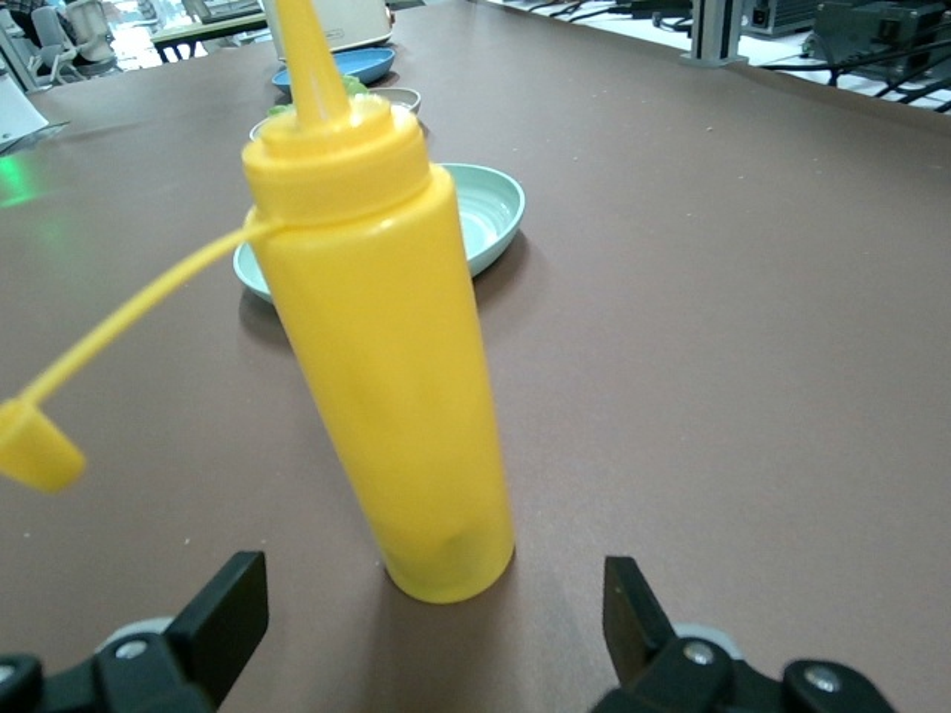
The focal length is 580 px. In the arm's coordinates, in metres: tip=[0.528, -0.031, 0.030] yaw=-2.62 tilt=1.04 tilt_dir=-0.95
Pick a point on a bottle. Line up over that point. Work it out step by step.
Bottle: pixel (364, 271)
Going straight down, the gripper lands at: (464, 630)
Offset right in the picture: about 0.004 m
Offset up in the picture: about 0.007 m
Picture right, in the arm's axes = (cos(yaw), sin(yaw)) = (cos(-2.62), sin(-2.62)) = (-0.867, -0.498)
Picture up, in the arm's axes = (-sin(yaw), cos(yaw)) = (0.498, -0.867)
Move = offset right * picture right + offset up * picture up = 0.004 * (-0.867, -0.498) + 0.007 * (0.498, -0.867) = (0.000, -0.008) m
New position = tip + move = (0.528, -0.031) + (0.000, -0.008) = (0.528, -0.039) m
Distance to move = sqrt(0.000^2 + (-0.008)^2) = 0.008 m
Lined up already (within 0.02 m)? 0.008 < 0.02, so yes
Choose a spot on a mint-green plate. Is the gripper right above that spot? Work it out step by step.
Mint-green plate: pixel (491, 193)
Going straight down, the gripper lands at: (464, 630)
Offset right in the picture: about 0.021 m
Offset up in the picture: about 0.316 m
Picture right, in the arm's axes = (cos(yaw), sin(yaw)) = (cos(-2.62), sin(-2.62)) = (-0.867, -0.498)
Picture up, in the arm's axes = (-sin(yaw), cos(yaw)) = (0.498, -0.867)
Move = offset right * picture right + offset up * picture up = 0.021 * (-0.867, -0.498) + 0.316 * (0.498, -0.867) = (0.139, -0.284) m
New position = tip + move = (0.528, -0.031) + (0.139, -0.284) = (0.667, -0.315) m
Distance to move = sqrt(0.139^2 + (-0.284)^2) = 0.316 m
Lined up (within 0.02 m)? 0.316 >= 0.02, so no
